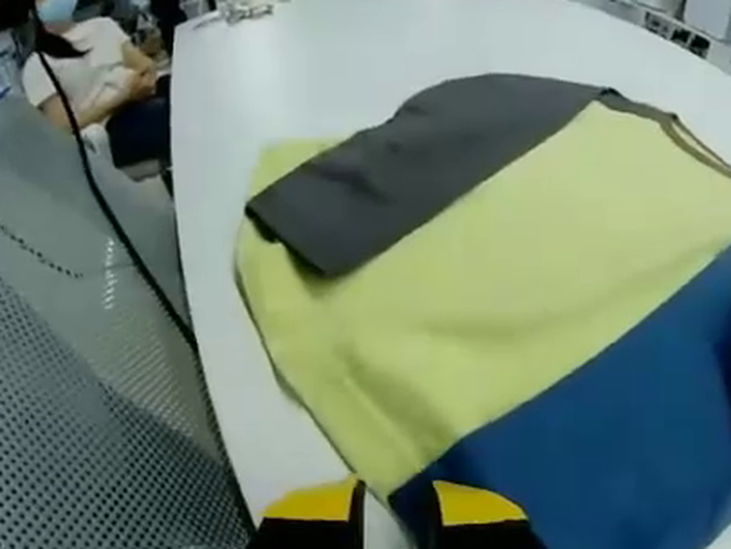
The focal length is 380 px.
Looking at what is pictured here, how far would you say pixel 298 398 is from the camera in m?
0.148

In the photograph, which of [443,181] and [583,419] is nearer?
[583,419]

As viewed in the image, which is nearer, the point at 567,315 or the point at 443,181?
the point at 567,315

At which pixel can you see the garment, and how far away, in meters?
[549,279], 0.171 meters

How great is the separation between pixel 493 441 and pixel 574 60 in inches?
20.24

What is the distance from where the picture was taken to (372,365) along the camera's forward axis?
0.493ft

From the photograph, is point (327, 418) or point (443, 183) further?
point (443, 183)

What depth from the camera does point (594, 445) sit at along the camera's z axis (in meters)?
0.114

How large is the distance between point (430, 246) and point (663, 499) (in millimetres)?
160

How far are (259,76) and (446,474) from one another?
467 mm

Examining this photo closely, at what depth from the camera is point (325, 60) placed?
0.427 m

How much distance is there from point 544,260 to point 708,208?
17.0cm

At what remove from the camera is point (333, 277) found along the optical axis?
7.23 inches

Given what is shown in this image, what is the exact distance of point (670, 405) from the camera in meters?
0.117

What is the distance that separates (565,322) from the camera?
6.06 inches

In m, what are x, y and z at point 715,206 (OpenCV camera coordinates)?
(0.264, -0.063, 0.198)

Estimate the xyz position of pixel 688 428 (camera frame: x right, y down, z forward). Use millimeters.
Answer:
(136, 61, 108)

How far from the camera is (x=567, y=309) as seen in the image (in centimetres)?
15.8
